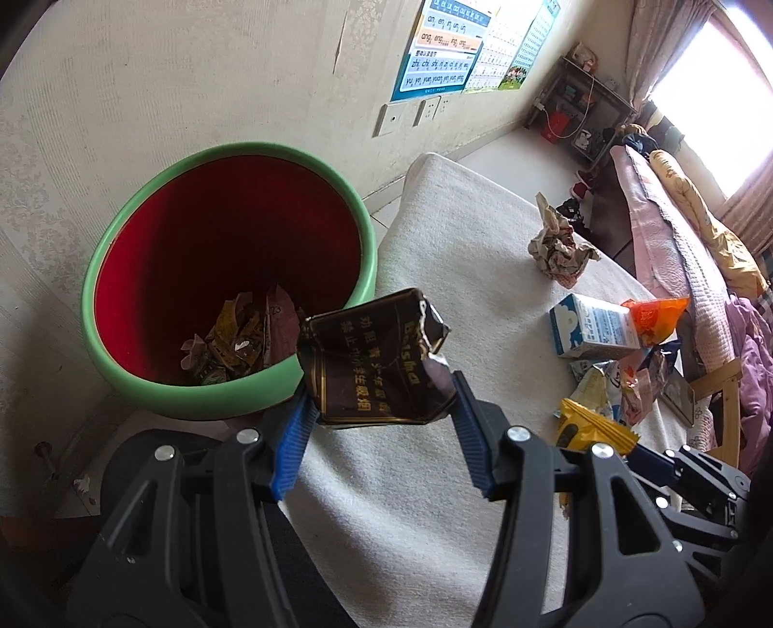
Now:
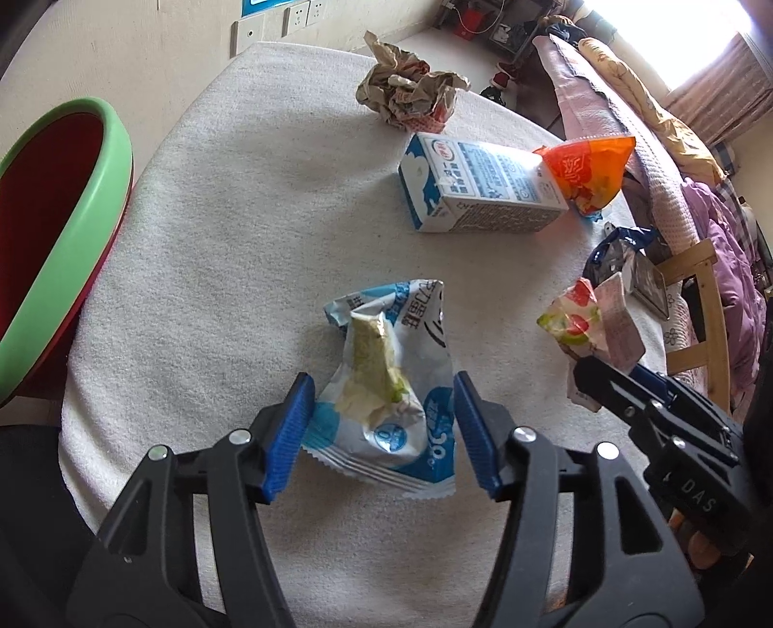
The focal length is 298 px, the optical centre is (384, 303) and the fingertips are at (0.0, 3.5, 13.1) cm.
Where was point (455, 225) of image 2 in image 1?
[580, 355]
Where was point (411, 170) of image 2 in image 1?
[564, 317]
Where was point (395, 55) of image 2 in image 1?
[556, 220]
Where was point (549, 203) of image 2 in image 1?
[630, 345]
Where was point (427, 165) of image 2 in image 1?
[576, 319]
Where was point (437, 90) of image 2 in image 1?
[583, 260]
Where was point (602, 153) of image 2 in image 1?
[667, 309]
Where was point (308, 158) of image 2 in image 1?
[501, 292]
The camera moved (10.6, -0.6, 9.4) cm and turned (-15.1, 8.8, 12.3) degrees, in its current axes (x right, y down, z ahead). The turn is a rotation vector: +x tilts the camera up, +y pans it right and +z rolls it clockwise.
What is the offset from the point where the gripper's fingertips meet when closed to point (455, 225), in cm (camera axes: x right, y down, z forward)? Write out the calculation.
In image 1: (580, 355)
Lens distortion: too large to triangulate
Depth ≈ 17.1 cm
Right of the camera ≈ 4.3 cm
Down from the camera ≈ -4.7 cm
From the fingertips = (right, down, depth) − fingertips = (4.3, -4.7, 17.1) − (0.0, 3.5, 13.1) = (4.3, -8.2, 4.0) cm
Is that point where the fingertips would close? no
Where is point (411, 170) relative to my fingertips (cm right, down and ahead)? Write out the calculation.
In image 1: (564, 317)
Lens distortion: too large to triangulate
Depth ≈ 16.2 cm
Right of the camera ≈ 1.6 cm
Down from the camera ≈ -7.8 cm
From the fingertips = (right, down, depth) − fingertips = (1.6, -7.8, 16.2) − (0.0, 3.5, 13.1) = (1.6, -11.3, 3.1) cm
Is that point where the fingertips would close? no
